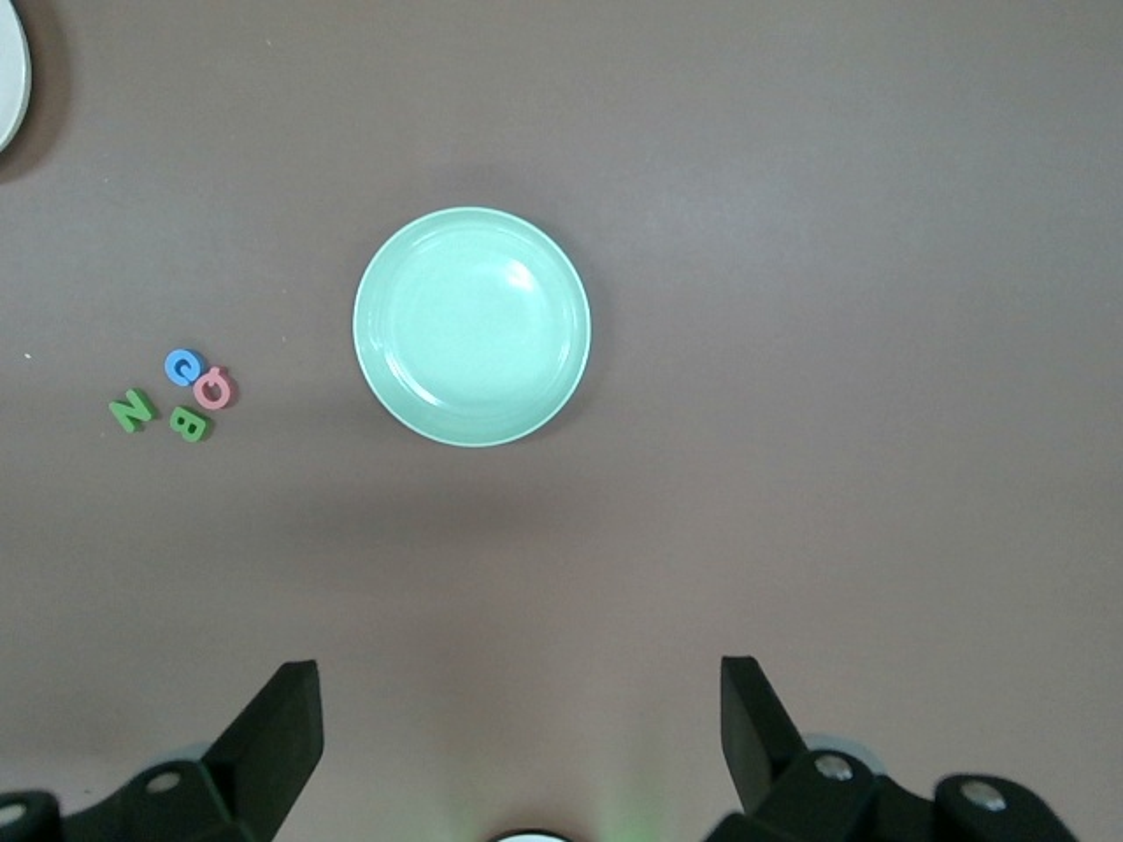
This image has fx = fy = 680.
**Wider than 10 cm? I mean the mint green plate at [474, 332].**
Yes

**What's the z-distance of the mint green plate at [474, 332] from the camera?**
0.588 m

